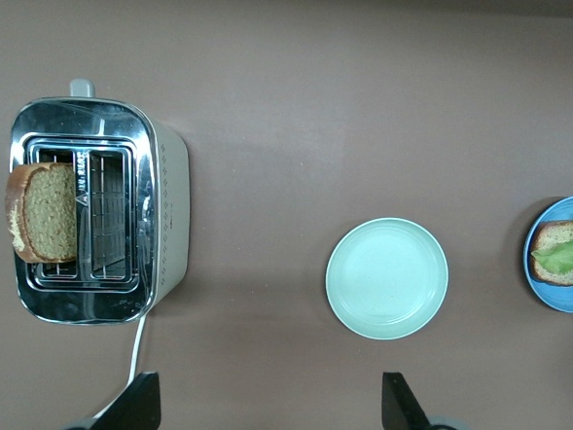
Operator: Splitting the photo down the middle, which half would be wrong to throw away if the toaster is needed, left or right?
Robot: left
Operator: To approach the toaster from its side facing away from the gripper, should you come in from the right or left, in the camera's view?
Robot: left
